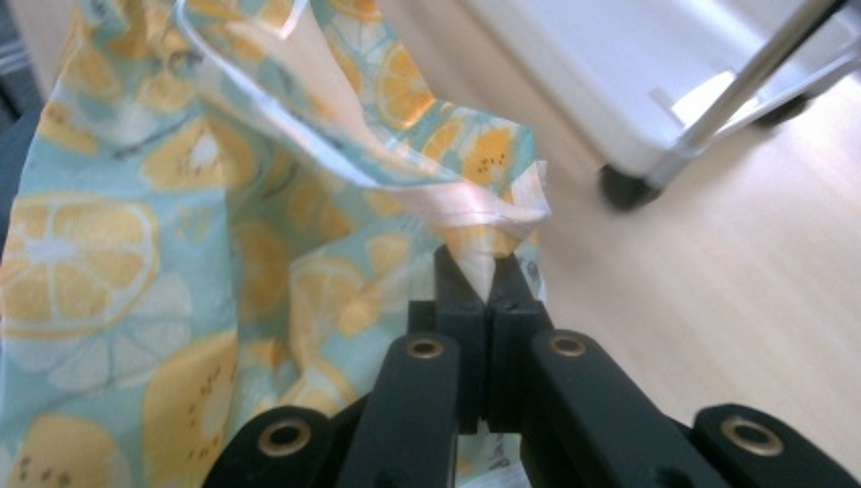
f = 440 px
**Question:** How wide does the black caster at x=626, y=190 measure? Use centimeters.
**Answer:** 2.2 cm

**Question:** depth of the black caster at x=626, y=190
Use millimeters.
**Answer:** 292 mm

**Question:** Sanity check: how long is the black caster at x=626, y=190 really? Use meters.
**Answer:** 0.034 m

